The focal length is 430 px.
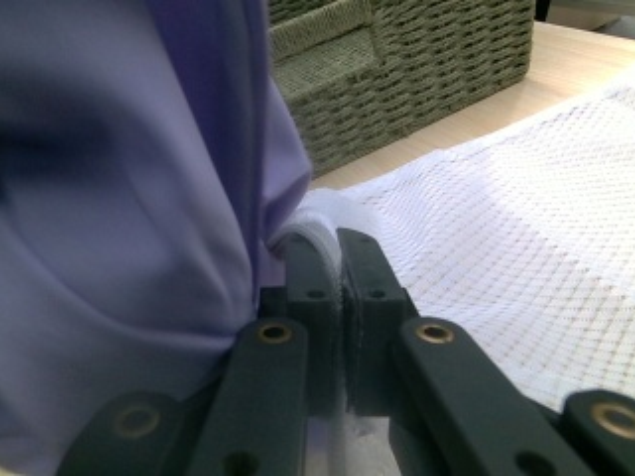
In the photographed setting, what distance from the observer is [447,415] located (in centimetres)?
5.4

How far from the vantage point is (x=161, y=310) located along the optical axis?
70 millimetres

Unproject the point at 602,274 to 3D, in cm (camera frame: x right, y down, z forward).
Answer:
(14.8, 1.9, 23.4)

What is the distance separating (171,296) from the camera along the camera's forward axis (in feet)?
0.229

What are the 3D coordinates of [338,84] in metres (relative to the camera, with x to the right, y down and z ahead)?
(0.015, -0.115, 0.323)

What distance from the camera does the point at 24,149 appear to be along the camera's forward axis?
60mm

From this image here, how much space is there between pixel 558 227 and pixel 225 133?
243 mm

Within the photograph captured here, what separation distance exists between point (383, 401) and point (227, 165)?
53 millimetres

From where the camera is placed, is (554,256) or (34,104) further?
(554,256)

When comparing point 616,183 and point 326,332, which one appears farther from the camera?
point 616,183

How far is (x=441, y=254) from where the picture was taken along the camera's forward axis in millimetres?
266

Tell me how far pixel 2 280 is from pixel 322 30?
0.284 meters

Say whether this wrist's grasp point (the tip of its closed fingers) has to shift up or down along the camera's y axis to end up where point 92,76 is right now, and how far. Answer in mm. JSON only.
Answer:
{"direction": "up", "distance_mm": 33}

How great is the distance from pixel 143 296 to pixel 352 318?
3.8 centimetres

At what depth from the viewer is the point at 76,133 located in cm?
6.0

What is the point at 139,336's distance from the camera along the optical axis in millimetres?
70

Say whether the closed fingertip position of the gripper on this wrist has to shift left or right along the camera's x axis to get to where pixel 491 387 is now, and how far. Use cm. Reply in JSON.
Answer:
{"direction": "right", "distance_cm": 2.2}

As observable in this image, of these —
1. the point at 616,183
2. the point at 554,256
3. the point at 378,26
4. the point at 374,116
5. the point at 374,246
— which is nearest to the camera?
the point at 374,246

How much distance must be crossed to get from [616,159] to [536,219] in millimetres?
77

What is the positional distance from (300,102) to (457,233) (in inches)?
5.74

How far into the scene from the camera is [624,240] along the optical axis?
24.6cm

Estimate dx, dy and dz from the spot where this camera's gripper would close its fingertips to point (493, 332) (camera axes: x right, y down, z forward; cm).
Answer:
(8.7, 4.1, 11.0)

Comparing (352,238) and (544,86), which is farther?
(544,86)

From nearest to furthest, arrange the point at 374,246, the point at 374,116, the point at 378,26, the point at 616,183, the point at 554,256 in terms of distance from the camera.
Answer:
the point at 374,246 < the point at 554,256 < the point at 616,183 < the point at 378,26 < the point at 374,116

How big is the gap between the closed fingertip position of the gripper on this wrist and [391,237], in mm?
181

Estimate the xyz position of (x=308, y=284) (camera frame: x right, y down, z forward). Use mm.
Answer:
(-2, 9, 85)

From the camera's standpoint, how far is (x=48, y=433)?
2.82 inches
